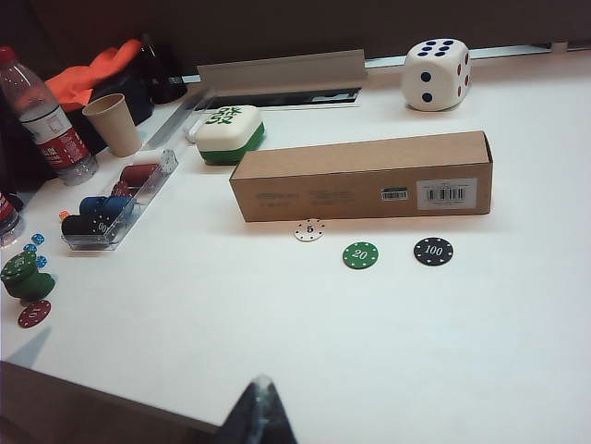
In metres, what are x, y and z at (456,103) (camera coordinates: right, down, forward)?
(0.236, -0.178, 0.640)

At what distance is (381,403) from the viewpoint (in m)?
0.33

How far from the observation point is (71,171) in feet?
2.36

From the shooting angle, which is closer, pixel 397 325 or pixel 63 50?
pixel 397 325

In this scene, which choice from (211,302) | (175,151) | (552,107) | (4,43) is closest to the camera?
(211,302)

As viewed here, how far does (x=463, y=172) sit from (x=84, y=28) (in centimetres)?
95.0

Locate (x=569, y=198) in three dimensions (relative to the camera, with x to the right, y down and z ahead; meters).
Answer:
(0.288, -0.024, 0.453)

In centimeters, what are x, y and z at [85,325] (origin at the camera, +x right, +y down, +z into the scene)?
(-24.1, 11.7, 47.3)

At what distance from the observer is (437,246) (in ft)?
1.44

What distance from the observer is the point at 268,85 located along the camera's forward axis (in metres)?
0.87

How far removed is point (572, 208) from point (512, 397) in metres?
0.23

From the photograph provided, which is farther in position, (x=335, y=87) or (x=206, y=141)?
(x=335, y=87)

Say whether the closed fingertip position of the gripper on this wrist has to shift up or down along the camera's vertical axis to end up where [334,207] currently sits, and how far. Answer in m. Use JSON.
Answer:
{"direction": "up", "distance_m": 0.053}

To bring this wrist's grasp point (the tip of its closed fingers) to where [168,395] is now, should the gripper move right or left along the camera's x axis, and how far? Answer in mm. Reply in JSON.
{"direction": "left", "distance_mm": 110}

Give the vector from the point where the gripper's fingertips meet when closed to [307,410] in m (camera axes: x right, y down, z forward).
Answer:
(0.015, 0.116, 0.246)

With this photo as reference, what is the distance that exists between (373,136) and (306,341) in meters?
0.36

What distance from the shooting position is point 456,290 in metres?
0.40

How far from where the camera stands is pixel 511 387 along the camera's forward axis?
1.051 ft

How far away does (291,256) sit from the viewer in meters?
0.48

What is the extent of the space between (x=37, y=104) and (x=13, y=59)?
6.9 cm

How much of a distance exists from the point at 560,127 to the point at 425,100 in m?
0.19

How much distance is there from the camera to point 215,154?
2.164 feet

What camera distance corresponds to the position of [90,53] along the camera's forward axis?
40.36 inches

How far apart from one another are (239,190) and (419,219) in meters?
0.22

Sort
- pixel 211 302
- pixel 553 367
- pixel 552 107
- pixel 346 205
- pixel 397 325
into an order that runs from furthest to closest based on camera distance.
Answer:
pixel 552 107 → pixel 346 205 → pixel 211 302 → pixel 397 325 → pixel 553 367

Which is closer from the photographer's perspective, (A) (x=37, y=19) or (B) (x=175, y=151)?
(B) (x=175, y=151)

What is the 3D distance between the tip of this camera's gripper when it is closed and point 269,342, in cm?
31.4
